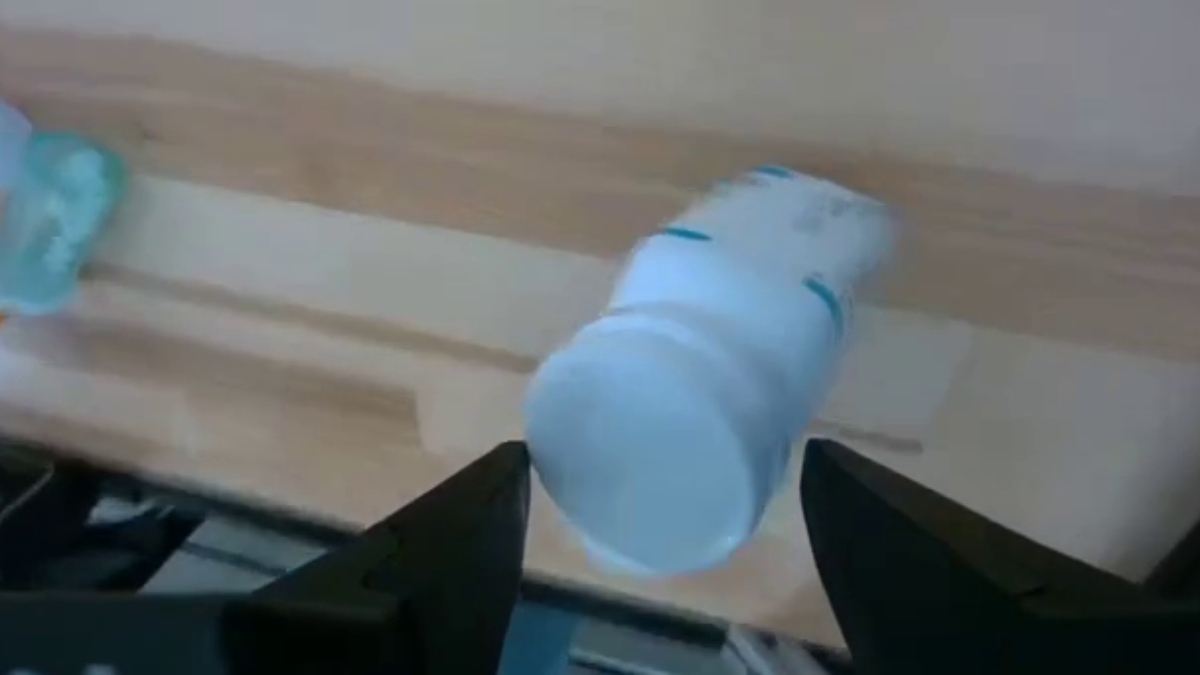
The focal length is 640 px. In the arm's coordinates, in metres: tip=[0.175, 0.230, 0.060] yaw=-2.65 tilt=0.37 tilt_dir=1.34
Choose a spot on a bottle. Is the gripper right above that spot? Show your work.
Bottle: pixel (674, 395)
Going straight down, the gripper lands at: (668, 467)
Gap right in the picture ≈ 0.002 m
Gap up in the picture ≈ 0.024 m
Picture right, in the arm's axes = (cos(yaw), sin(yaw)) = (cos(-2.65), sin(-2.65)) = (-0.882, -0.472)
Picture up, in the arm's axes = (-sin(yaw), cos(yaw)) = (0.472, -0.882)
Move = gap right × picture right + gap up × picture up = 0.002 × (-0.882, -0.472) + 0.024 × (0.472, -0.882) = (0.010, -0.022) m
Goal = tip + move = (0.175, 0.230) + (0.010, -0.022) = (0.185, 0.208) m
Length of the move = √(0.010² + (-0.022)²) = 0.024 m
Lined up (within 0.02 m)? 0.024 ≥ 0.02, so no
